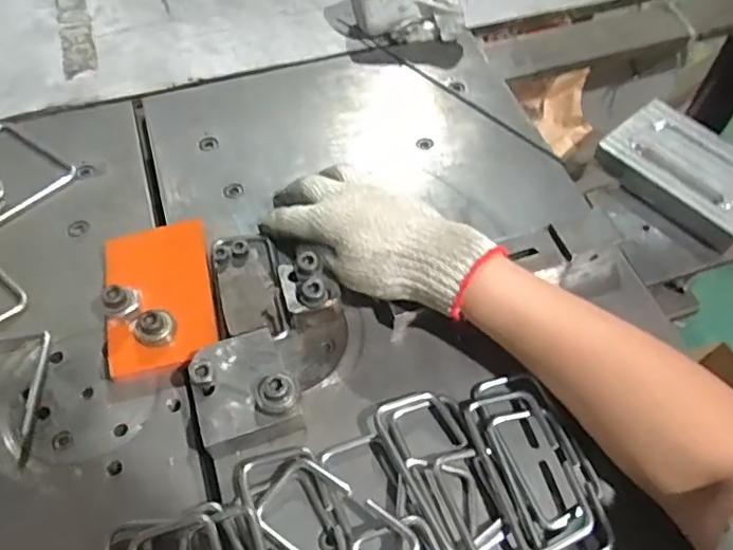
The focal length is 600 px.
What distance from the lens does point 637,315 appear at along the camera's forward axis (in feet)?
1.539

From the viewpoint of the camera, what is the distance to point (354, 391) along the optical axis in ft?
1.420

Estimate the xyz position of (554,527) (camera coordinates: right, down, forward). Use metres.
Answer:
(0.120, 0.161, 0.377)

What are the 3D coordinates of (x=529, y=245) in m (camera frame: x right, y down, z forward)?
(0.133, -0.024, 0.483)

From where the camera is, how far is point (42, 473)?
0.407m

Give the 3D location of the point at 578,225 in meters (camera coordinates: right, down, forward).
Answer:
(0.175, -0.041, 0.486)

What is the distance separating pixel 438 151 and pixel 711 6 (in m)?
0.621

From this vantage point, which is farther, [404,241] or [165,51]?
[165,51]

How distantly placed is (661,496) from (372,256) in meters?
0.240

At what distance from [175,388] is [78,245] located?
0.161 metres

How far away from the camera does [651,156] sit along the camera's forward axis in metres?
0.532

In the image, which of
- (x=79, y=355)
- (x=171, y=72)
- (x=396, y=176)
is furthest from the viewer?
(x=171, y=72)

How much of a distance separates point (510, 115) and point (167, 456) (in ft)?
1.418

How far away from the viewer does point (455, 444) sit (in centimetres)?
40.6

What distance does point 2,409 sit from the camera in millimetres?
432

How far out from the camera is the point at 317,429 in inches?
16.54

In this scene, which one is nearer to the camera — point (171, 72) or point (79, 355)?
point (79, 355)

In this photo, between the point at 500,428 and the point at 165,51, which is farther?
the point at 165,51

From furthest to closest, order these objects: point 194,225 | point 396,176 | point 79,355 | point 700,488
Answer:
1. point 396,176
2. point 194,225
3. point 79,355
4. point 700,488

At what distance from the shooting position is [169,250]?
489 millimetres

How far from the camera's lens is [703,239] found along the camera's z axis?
503 millimetres

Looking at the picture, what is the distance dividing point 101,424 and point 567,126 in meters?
1.289

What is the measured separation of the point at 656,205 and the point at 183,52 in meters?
0.505
